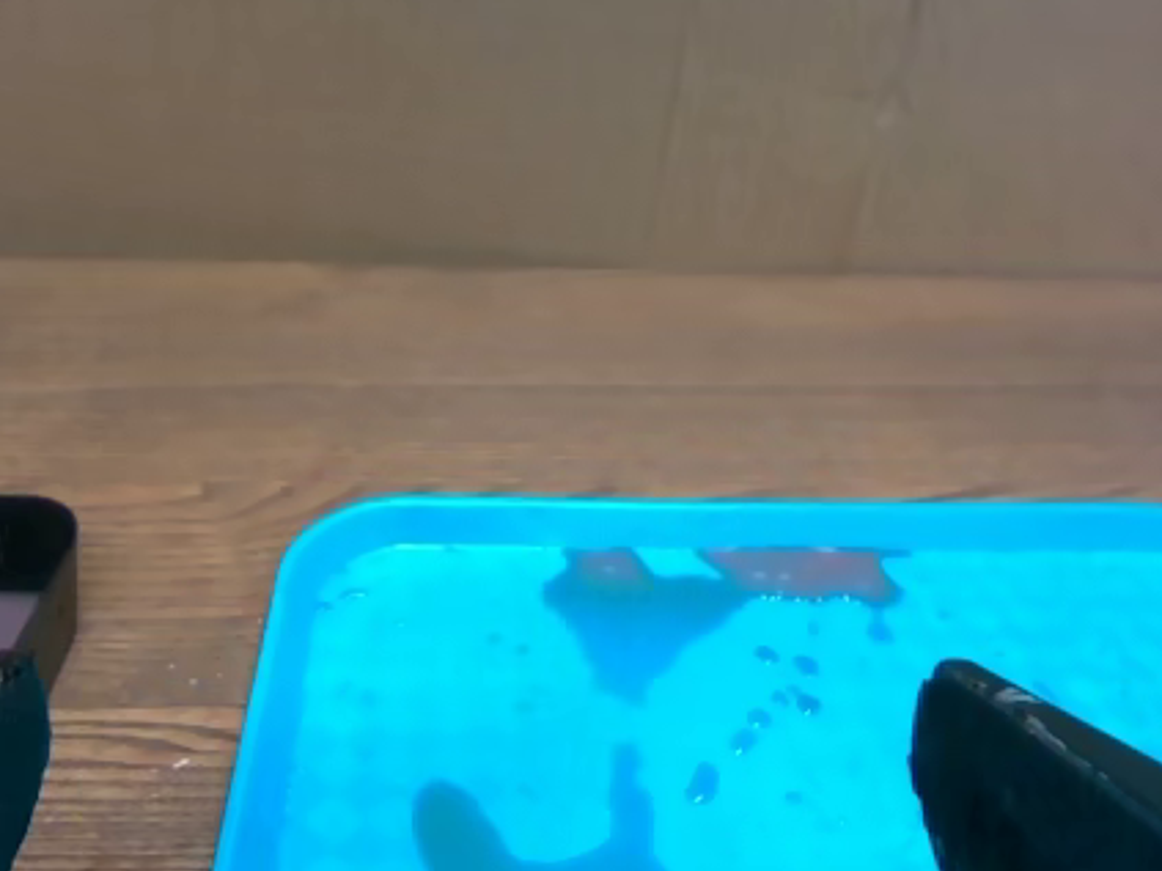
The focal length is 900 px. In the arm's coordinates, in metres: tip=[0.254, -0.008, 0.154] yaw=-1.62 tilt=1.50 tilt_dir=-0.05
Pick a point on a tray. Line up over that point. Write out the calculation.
Tray: at (583, 685)
Spot straight below the gripper: below the picture
Error right in the picture ≈ 0.046 m
Error up in the picture ≈ 0.144 m
Picture right, in the arm's axes = (cos(yaw), sin(yaw)) = (cos(-1.62), sin(-1.62)) = (-0.049, -0.999)
Picture up, in the arm's axes = (-sin(yaw), cos(yaw)) = (0.999, -0.049)
Move = error right · picture right + error up · picture up = 0.046 · (-0.049, -0.999) + 0.144 · (0.999, -0.049) = (0.142, -0.053) m
New position = tip + move = (0.254, -0.008) + (0.142, -0.053) = (0.396, -0.061) m
Distance to move = √(0.142² + (-0.053)²) = 0.152 m
Lined up already (within 0.02 m)? 0.152 ≥ 0.02, so no
